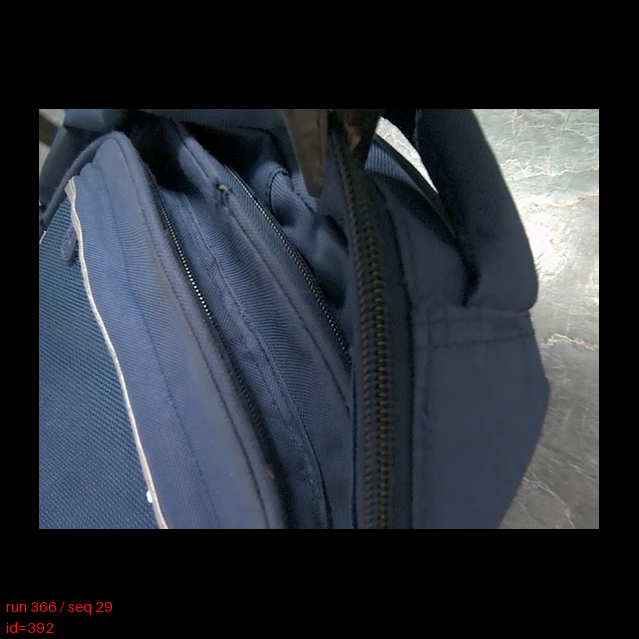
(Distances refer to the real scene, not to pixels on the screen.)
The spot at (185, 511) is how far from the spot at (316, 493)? The distance is about 0.040 m.
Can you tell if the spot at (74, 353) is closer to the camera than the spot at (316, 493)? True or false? false
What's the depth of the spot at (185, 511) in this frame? 0.093 m.
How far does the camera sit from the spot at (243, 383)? Approximately 0.101 m.
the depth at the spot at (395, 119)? 0.105 m from the camera.
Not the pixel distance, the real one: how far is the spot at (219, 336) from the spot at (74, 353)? Approximately 0.101 m.
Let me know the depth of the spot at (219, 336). Estimated at 0.107 m.
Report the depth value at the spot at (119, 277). About 0.131 m from the camera.
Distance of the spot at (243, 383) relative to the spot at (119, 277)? The distance is about 0.069 m.
